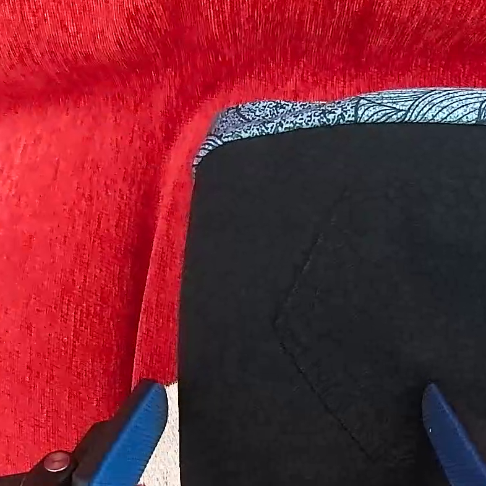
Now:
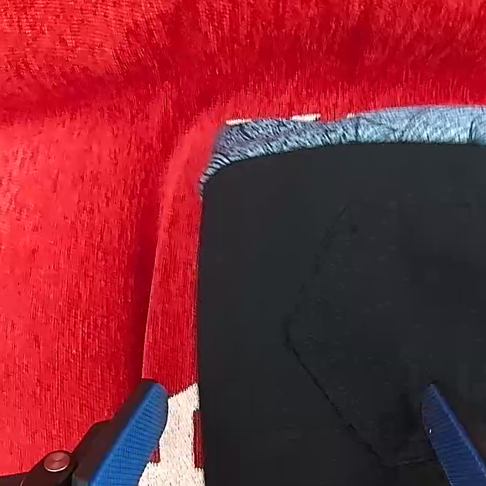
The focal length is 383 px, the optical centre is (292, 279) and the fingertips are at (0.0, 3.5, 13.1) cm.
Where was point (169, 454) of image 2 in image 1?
[159, 450]
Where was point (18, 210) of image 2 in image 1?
[18, 197]
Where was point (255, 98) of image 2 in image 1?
[260, 86]
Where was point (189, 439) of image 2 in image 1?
[176, 433]
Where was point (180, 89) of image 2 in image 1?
[183, 77]
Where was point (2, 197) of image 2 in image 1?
[2, 184]
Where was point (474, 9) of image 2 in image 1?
out of view
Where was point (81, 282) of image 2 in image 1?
[76, 269]
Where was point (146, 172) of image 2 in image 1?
[147, 160]
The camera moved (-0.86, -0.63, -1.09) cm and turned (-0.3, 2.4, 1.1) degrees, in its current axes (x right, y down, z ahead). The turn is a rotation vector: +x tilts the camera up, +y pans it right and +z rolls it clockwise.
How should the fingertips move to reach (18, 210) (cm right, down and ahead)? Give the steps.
Match in image 1: (18, 197)
Lens distortion: too large to triangulate
Depth by eye: about 20.8 cm
Right of the camera: about -18.6 cm
Down from the camera: about -4.7 cm
Offset = (right, down, depth) - fingertips = (-18.6, -4.7, 20.8) - (0.0, 3.5, 13.1) = (-18.6, -8.2, 7.7) cm
Between the fingers? no
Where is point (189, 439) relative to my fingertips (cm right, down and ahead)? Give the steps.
Match in image 1: (176, 433)
Lens distortion: significant, but it mostly cancels in the depth
With the camera's turn undone = (176, 433) rotated by (0.3, -2.4, -1.1) degrees = (162, 435)
Disparity in x = 162 - 189 = -27 px
Pixels from centre = 162 - 292 = -130 px
Depth = (focal length * move right - pixels from centre * move ahead) / disparity = (383 * (-0.86) - (-130) * (-1.09)) / (-27) = (-329.38 - 141.7) / (-27) = -471.08 / (-27) = 17.4 cm
Right of the camera: about -5.2 cm
Down from the camera: about 8.0 cm
Offset = (right, down, depth) - fingertips = (-5.2, 8.0, 17.4) - (0.0, 3.5, 13.1) = (-5.2, 4.5, 4.3) cm
Between the fingers? no
